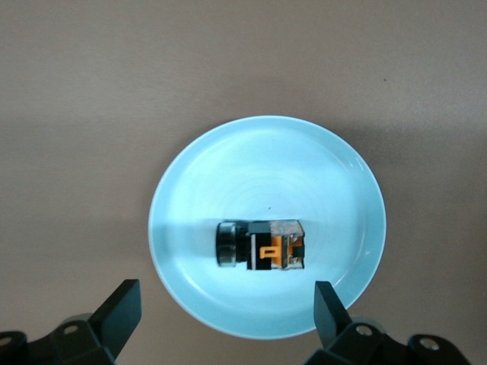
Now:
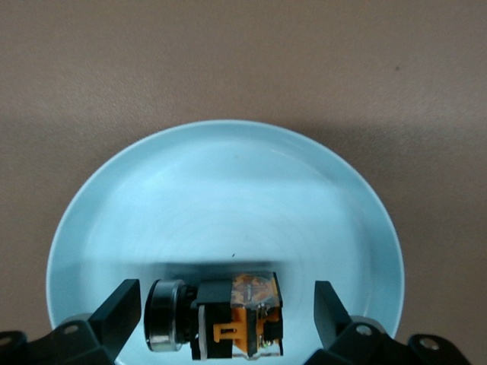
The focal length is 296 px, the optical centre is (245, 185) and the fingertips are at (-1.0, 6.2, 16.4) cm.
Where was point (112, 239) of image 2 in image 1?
[188, 196]
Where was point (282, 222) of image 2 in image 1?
[304, 186]
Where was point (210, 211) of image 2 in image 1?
[255, 177]
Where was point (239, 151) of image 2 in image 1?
[276, 137]
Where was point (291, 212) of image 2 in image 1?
[310, 179]
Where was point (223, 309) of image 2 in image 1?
[266, 237]
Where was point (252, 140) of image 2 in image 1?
[285, 129]
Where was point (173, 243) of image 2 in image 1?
[229, 199]
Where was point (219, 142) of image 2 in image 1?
[262, 130]
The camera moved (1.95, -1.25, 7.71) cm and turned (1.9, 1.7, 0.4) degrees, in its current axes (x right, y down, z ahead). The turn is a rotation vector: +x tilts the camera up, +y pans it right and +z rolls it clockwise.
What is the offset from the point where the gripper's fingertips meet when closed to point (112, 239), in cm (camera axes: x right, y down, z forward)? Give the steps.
Match in image 1: (188, 196)
Lens distortion: small
With the camera's turn undone = (188, 196) rotated by (-1.9, -1.7, -0.4) degrees = (179, 206)
Parallax in x = 179 - 112 = 67 px
Pixels from centre = 179 - 245 = -66 px
Depth = (focal length * move right - pixels from centre * move ahead) / parallax = (296 * 1.95 - (-66) * 7.71) / 67 = (577.2 - (-508.86)) / 67 = 1086.06 / 67 = 16.2 cm
Right of the camera = (x - centre x) * depth / focal length = (112 - 245) * 16.2 / 296 = -7.3 cm
Down from the camera = (y - centre y) * depth / focal length = (239 - 185) * 16.2 / 296 = 3.0 cm
Offset = (right, down, depth) - fingertips = (-7.3, 3.0, 16.2) - (-1.0, 6.2, 16.4) = (-6.3, -3.2, -0.2) cm
Is that point where the fingertips would close? no
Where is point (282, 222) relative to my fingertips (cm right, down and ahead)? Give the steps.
Match in image 1: (304, 186)
Lens distortion: small
With the camera's turn undone = (304, 186) rotated by (-1.9, -1.7, -0.4) degrees = (295, 195)
Parallax in y = 195 - 222 = -27 px
Pixels from centre = 195 - 185 = 10 px
Depth = (focal length * move down - pixels from centre * move ahead) / parallax = (296 * (-1.25) - 10 * 7.71) / (-27) = (-370 - 77.1) / (-27) = -447.1 / (-27) = 16.6 cm
Right of the camera = (x - centre x) * depth / focal length = (282 - 245) * 16.6 / 296 = 2.1 cm
Down from the camera = (y - centre y) * depth / focal length = (222 - 185) * 16.6 / 296 = 2.1 cm
Offset = (right, down, depth) - fingertips = (2.1, 2.1, 16.6) - (-1.0, 6.2, 16.4) = (3.1, -4.1, 0.2) cm
Is that point where the fingertips would close? no
